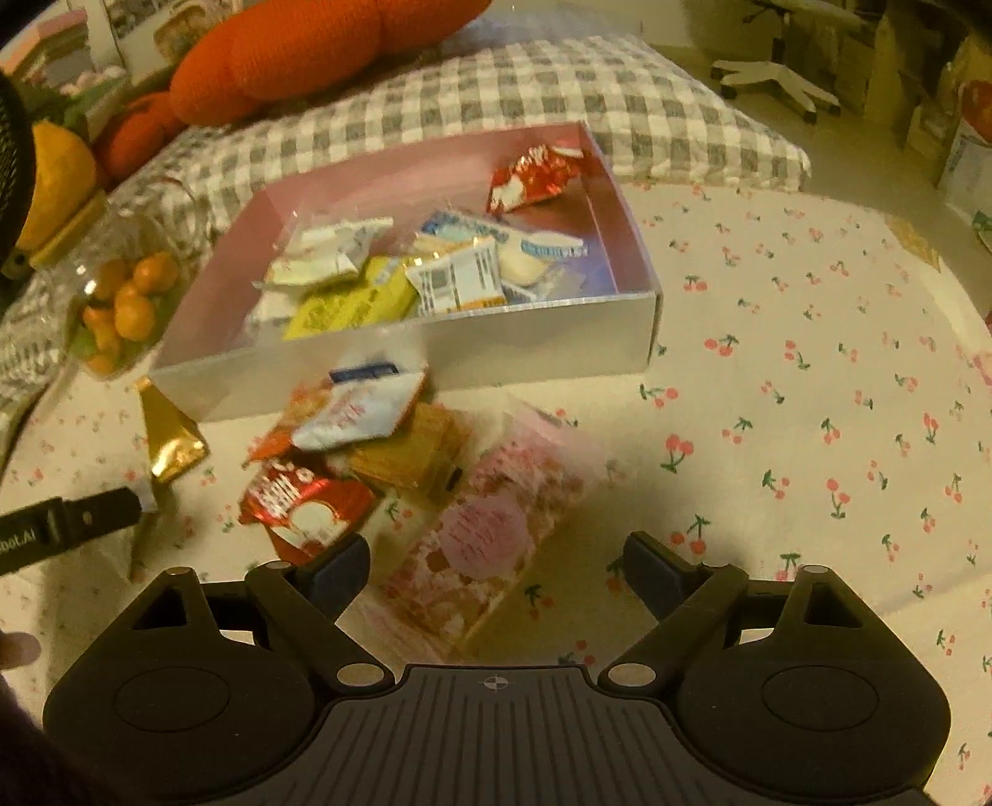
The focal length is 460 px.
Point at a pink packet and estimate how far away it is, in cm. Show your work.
Pixel: (542, 469)
Edge pixels: (455, 498), (532, 556)
Apparent size = √((532 - 455)² + (556 - 498)²) = 96 px
Real size ≈ 3.2 cm
Depth = focal length × real size / apparent size = 460 × 3.2 / 96 = 15.3 cm
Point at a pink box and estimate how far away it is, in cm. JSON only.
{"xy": [215, 376], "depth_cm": 19.7}
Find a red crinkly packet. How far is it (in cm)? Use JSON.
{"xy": [539, 177], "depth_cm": 26.7}
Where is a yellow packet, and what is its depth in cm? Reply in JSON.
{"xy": [384, 297], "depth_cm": 22.5}
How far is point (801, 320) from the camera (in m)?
0.208
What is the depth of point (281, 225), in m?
0.326
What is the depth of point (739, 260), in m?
0.239
